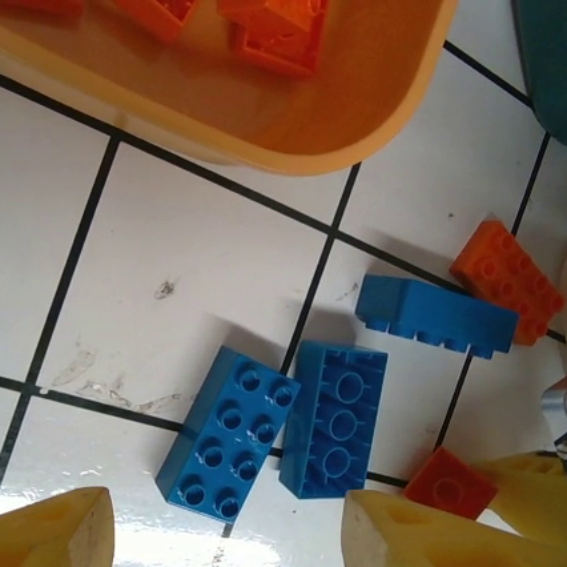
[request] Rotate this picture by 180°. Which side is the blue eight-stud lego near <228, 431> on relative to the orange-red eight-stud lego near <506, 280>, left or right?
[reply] right
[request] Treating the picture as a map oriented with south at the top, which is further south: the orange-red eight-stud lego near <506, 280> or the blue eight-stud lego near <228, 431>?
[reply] the orange-red eight-stud lego
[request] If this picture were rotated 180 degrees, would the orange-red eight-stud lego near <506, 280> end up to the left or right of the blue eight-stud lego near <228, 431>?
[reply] left
